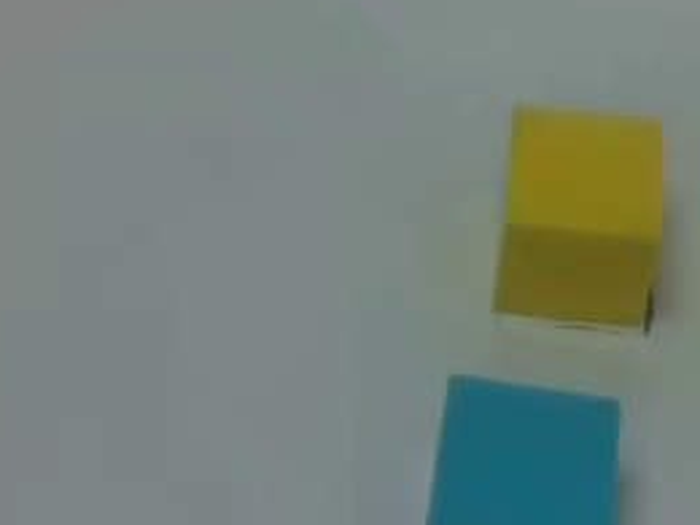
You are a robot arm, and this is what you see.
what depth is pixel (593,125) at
About 43.1 cm from the camera.
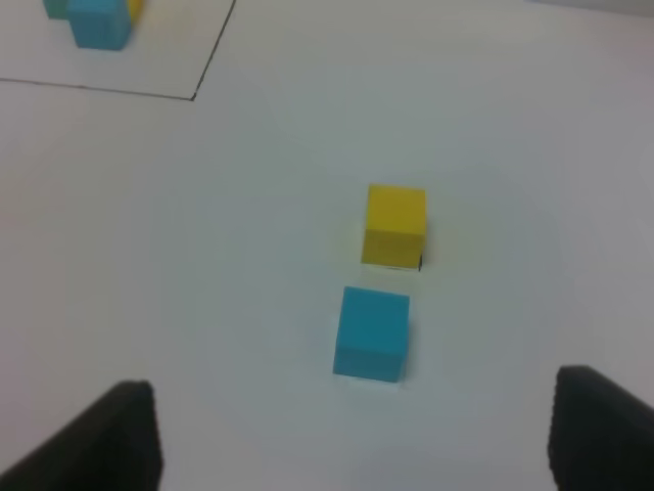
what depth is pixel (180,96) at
About 53.4 cm from the camera.
